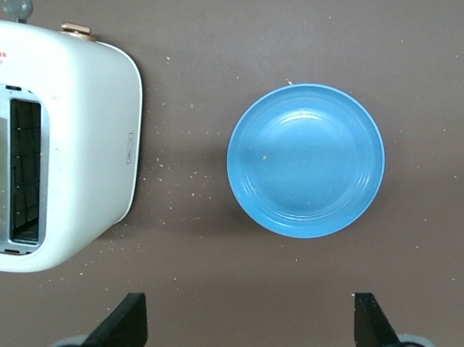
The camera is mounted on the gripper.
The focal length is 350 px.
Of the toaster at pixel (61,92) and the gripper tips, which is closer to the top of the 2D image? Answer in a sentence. The toaster at pixel (61,92) is closer to the top edge than the gripper tips.
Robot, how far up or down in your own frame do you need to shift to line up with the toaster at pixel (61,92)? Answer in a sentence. The TCP, moving up or down in the tool frame to center on the toaster at pixel (61,92), needs to go 0.112 m up.
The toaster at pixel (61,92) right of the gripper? No
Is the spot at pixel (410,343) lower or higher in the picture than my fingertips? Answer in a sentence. In the picture, the spot at pixel (410,343) appears lower than the fingertips.
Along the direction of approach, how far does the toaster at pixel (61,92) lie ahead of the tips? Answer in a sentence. The remaining forward travel before the fingers are even with the toaster at pixel (61,92) is 0.134 m.
